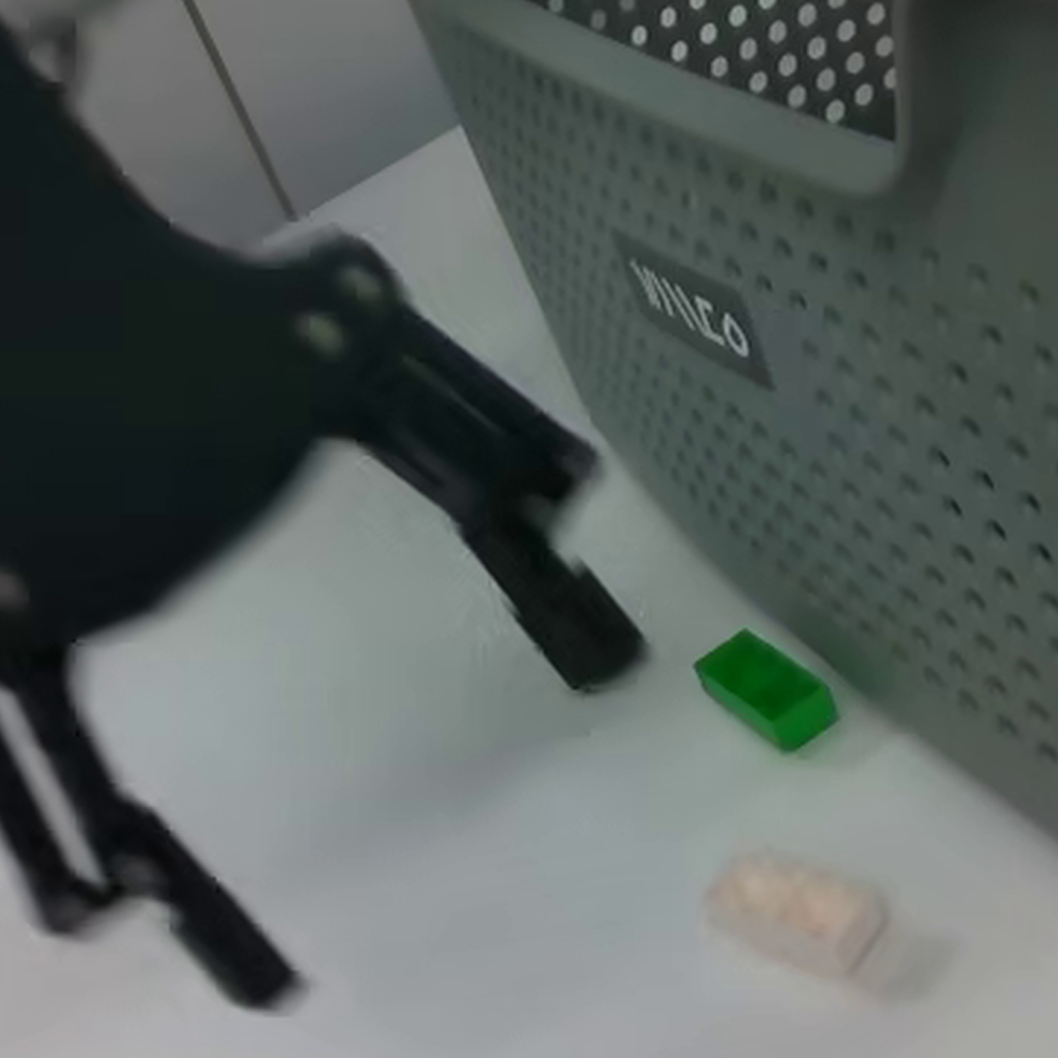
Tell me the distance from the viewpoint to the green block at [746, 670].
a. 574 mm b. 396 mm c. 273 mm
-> b
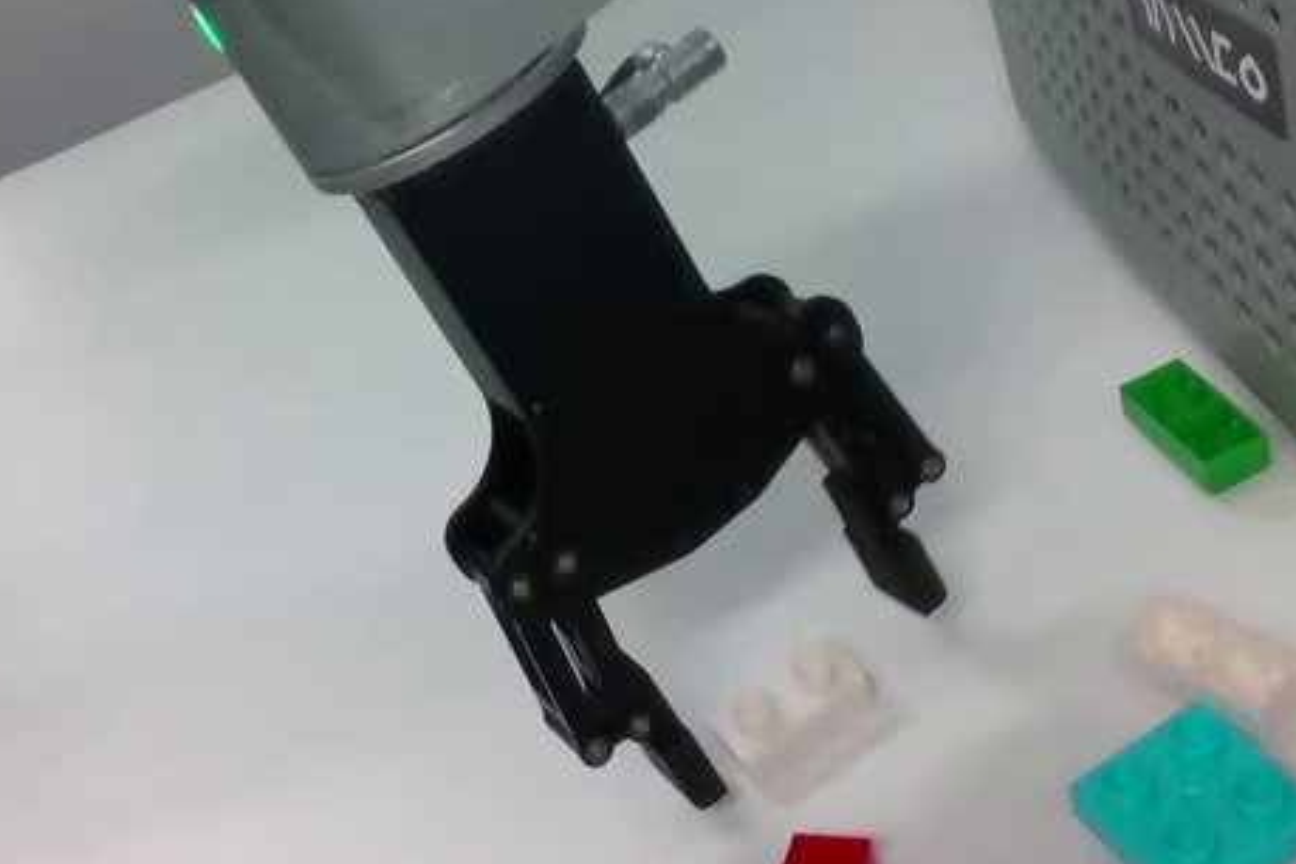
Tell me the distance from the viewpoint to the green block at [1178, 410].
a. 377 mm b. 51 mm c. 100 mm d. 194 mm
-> a
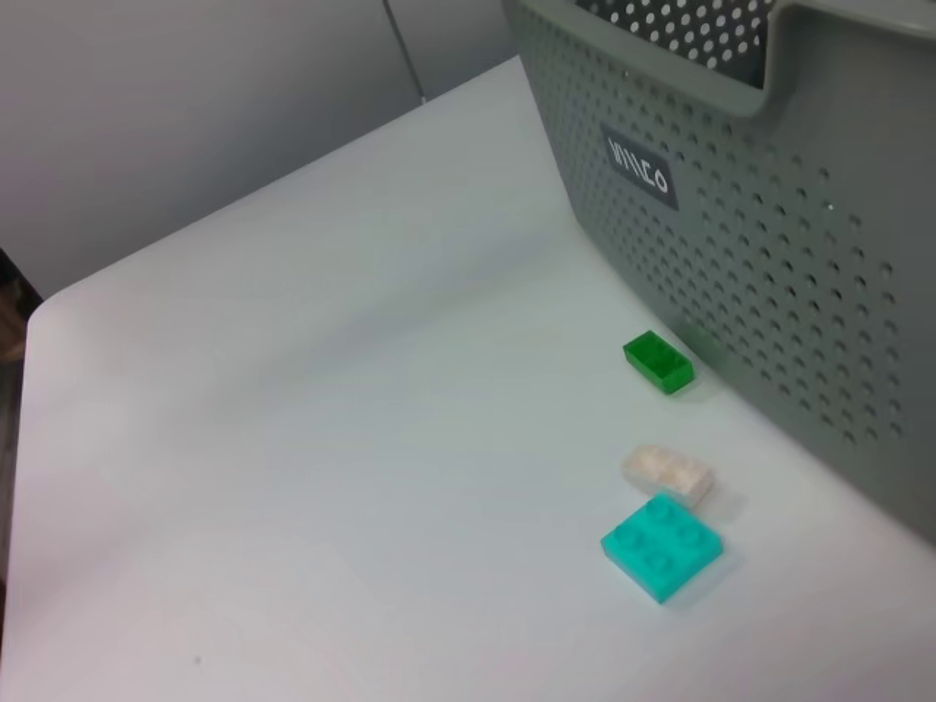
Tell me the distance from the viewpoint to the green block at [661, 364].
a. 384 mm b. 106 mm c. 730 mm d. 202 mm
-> a
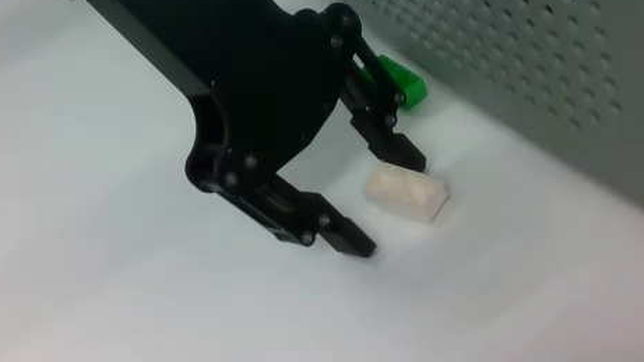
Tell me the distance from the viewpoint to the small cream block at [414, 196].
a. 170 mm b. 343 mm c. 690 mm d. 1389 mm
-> b
